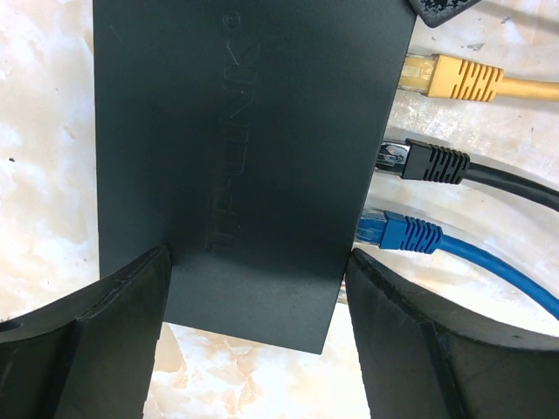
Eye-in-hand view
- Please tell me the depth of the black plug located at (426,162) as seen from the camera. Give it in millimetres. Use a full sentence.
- The distance between the camera and the black plug located at (426,162) comes out to 136 millimetres.
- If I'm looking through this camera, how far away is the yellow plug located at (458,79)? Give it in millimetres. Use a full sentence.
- In this image, the depth of the yellow plug located at (458,79) is roughly 125 millimetres.
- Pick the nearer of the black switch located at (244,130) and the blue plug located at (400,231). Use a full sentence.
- From the camera's viewpoint, the closer of the black switch located at (244,130) and the blue plug located at (400,231) is the black switch.
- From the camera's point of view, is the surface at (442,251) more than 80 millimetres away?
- yep
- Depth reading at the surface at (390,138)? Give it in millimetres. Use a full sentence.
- The surface at (390,138) appears at a camera distance of 148 millimetres.
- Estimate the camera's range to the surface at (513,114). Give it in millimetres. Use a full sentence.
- In this image, the depth of the surface at (513,114) is roughly 143 millimetres.
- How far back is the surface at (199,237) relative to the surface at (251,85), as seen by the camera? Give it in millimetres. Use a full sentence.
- Relative to the surface at (251,85), the surface at (199,237) is further back by 22 millimetres.
